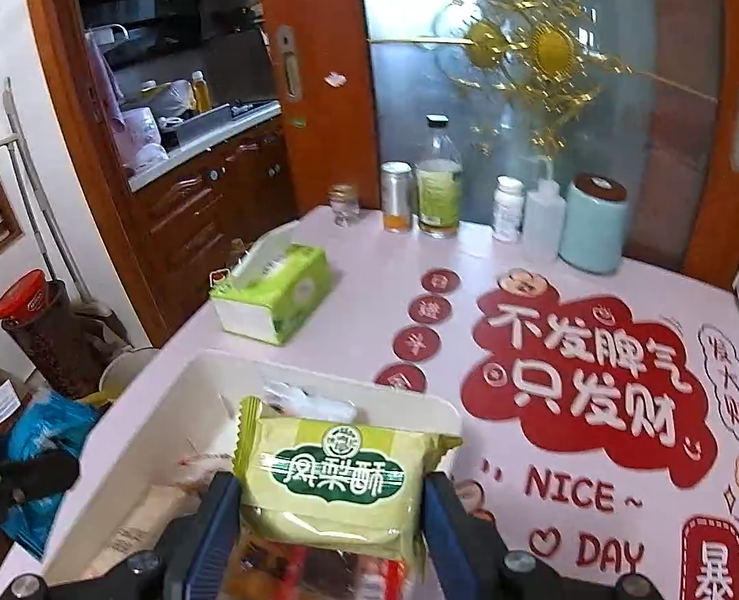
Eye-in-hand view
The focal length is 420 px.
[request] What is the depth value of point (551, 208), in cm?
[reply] Roughly 56.3 cm.
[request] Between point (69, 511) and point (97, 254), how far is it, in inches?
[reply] roughly 43.1 in
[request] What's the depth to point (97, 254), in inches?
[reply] The camera is 45.4 in from point (97, 254).
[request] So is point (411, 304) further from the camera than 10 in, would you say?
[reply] Yes
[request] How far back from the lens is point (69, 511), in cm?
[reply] About 30.2 cm from the camera.
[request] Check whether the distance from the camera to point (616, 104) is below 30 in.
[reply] Yes
